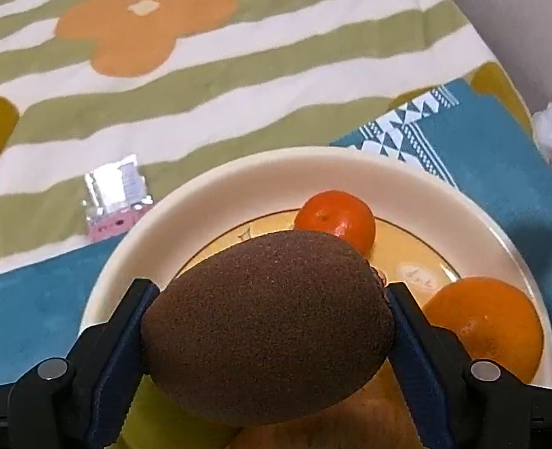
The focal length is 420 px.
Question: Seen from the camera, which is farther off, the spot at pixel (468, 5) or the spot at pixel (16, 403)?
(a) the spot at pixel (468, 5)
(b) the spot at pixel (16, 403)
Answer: (a) the spot at pixel (468, 5)

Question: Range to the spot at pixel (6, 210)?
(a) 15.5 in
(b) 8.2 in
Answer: (a) 15.5 in

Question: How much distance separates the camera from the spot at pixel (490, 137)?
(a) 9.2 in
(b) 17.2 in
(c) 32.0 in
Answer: (a) 9.2 in

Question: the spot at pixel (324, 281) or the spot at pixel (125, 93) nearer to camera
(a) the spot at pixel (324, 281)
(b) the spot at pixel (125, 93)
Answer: (a) the spot at pixel (324, 281)

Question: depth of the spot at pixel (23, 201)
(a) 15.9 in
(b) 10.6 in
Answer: (a) 15.9 in

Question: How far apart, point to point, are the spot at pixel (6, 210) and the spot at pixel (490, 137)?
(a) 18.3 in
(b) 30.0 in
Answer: (a) 18.3 in

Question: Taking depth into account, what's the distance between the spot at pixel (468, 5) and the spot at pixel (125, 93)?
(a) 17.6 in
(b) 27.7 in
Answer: (b) 27.7 in

